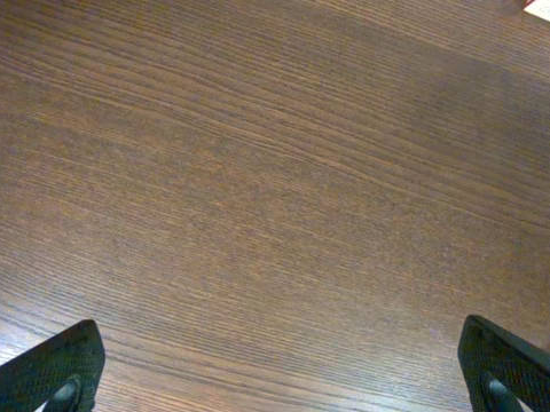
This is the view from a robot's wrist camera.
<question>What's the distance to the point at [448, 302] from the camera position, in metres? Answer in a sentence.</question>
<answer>The point at [448, 302] sits 0.254 m from the camera.</answer>
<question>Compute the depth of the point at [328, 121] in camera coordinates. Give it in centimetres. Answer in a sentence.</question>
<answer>Relative to the camera, the point at [328, 121] sits at a depth of 25.4 cm.</answer>
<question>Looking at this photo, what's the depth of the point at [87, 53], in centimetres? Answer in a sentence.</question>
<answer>The estimated depth of the point at [87, 53] from the camera is 25.1 cm.</answer>
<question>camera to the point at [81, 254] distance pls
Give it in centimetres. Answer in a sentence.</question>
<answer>Relative to the camera, the point at [81, 254] sits at a depth of 24.9 cm.</answer>
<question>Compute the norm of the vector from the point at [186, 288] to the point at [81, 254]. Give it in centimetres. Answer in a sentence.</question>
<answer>Between the point at [186, 288] and the point at [81, 254], the distance is 7.3 cm.</answer>
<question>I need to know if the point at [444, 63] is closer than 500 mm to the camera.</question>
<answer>yes</answer>
